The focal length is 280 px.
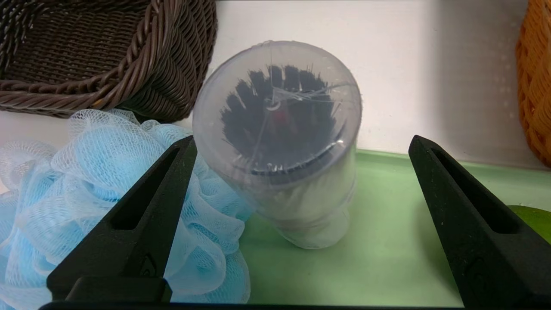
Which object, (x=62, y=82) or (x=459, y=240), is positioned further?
(x=62, y=82)

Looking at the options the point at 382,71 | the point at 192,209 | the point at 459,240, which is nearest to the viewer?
the point at 459,240

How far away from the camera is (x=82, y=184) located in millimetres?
114

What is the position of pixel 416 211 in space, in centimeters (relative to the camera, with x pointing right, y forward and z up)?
(9.5, 19.3, -3.6)

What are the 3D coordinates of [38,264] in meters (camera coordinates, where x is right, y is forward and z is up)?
(-0.088, 0.102, -0.039)

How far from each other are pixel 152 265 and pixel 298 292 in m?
0.133

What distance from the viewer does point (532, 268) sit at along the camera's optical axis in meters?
0.066

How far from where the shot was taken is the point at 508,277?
0.221 ft

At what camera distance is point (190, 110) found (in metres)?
0.253

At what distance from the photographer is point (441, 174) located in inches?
3.90

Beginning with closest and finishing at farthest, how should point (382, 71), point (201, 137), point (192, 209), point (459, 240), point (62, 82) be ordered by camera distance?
point (201, 137), point (459, 240), point (192, 209), point (382, 71), point (62, 82)

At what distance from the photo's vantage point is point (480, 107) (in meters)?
0.211

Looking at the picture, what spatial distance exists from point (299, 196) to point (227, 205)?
0.086 m

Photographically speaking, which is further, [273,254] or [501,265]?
[273,254]

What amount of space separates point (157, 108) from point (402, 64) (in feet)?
0.662

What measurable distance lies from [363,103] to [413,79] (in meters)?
0.046

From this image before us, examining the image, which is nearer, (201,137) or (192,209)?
(201,137)

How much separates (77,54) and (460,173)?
1.192 ft

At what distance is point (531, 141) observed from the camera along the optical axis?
18.6cm

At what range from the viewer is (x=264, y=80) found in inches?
2.50

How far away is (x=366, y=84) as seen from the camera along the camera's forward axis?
23.7 centimetres

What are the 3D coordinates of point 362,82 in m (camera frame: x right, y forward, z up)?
(0.072, 0.239, 0.065)

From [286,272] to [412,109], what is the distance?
157 millimetres
